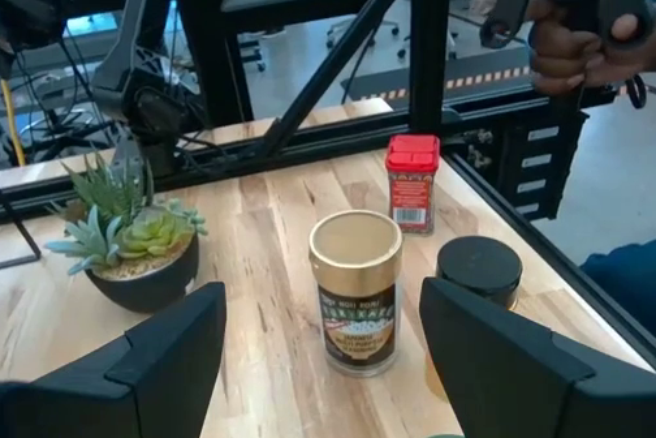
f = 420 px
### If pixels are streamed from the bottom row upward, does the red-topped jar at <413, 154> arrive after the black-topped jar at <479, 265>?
yes

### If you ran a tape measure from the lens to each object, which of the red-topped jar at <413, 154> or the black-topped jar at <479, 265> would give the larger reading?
the red-topped jar

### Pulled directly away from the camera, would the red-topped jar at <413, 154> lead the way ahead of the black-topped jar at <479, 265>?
yes

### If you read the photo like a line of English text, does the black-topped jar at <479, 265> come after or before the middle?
after

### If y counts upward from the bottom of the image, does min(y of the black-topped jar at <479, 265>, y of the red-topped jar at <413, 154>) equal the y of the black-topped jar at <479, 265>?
yes

